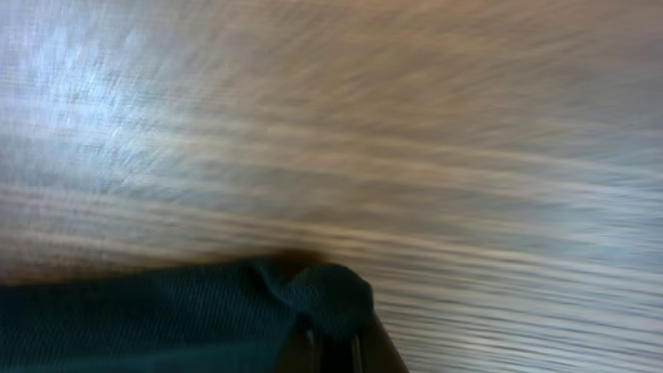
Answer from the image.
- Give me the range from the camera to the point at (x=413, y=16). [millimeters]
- 95 mm
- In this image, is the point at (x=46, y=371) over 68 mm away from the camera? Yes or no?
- Yes
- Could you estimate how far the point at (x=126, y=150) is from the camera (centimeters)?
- 10.7 cm
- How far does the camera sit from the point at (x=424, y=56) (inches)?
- 3.8 in
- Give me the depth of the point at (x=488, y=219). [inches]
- 4.1 in
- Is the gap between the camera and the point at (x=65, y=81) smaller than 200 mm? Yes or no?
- Yes
